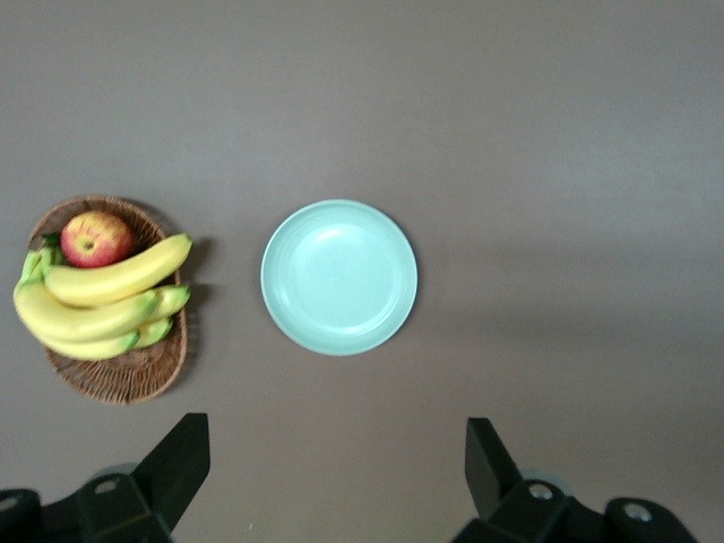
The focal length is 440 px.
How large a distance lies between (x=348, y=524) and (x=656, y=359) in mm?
489

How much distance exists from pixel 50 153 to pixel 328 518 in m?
0.636

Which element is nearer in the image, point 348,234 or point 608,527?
point 608,527

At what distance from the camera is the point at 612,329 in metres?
0.574

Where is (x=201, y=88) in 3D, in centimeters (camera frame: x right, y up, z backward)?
(-20.6, 23.6, -54.7)

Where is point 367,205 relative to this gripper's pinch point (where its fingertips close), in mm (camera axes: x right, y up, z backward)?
(12, 154, -399)

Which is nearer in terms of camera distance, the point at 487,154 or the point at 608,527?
the point at 608,527

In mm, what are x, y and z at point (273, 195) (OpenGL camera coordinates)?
(-120, 105, -567)

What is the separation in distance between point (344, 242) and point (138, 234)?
0.268 meters

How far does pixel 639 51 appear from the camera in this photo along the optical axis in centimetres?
51.6

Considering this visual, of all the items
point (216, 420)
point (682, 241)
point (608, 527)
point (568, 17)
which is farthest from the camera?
point (216, 420)

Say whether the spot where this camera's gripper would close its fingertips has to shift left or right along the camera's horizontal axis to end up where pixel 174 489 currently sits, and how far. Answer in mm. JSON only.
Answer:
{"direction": "left", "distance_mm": 44}

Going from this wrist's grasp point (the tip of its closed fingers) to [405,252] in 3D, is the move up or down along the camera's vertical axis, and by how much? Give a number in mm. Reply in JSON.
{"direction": "up", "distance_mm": 92}

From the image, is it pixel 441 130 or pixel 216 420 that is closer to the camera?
pixel 441 130

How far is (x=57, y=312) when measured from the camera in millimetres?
504

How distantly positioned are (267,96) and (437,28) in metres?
0.222

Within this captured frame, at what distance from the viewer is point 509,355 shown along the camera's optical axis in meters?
0.587

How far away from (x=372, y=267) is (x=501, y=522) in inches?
19.21

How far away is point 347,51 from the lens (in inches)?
20.95

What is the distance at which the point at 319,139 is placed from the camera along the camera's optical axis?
552 millimetres

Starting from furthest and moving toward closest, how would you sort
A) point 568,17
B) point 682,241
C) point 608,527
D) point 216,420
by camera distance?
1. point 216,420
2. point 682,241
3. point 568,17
4. point 608,527

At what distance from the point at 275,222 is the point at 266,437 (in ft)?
1.006

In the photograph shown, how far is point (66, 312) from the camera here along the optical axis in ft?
1.659

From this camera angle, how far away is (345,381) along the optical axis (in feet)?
1.987

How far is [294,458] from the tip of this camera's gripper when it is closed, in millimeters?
515

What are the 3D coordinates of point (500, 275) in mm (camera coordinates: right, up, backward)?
(175, 1, -570)

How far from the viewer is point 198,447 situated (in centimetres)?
14.2
